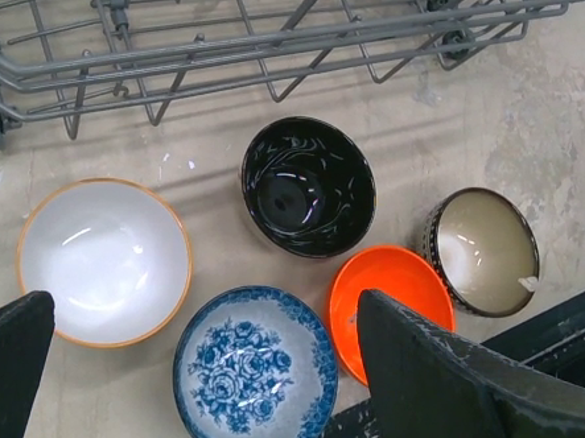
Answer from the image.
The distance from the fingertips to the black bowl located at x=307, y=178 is 30.4 centimeters.
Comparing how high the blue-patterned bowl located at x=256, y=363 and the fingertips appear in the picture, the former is lower.
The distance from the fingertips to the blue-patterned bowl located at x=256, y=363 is 26.2 centimeters.
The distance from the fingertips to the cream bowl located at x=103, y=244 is 23.8 centimeters.
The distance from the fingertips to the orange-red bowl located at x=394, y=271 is 30.8 centimeters.
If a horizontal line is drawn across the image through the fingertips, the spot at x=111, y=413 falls below it.
